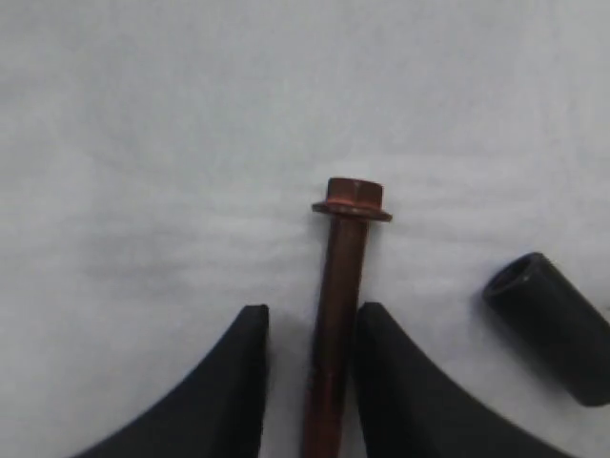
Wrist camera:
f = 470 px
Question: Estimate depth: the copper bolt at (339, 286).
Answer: The copper bolt at (339, 286) sits about 0.108 meters away.

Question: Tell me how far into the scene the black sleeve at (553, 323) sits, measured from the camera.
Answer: That's 0.100 meters.

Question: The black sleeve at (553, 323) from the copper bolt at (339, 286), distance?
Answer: The distance is about 0.046 meters.

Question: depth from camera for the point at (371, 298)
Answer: Depth: 0.119 meters.

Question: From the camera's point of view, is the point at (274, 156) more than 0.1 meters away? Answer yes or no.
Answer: Yes

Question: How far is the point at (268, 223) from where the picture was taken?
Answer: I'd say 0.123 meters.

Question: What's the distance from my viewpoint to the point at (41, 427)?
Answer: 0.125 meters.

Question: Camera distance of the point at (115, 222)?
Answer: I'd estimate 0.127 meters.

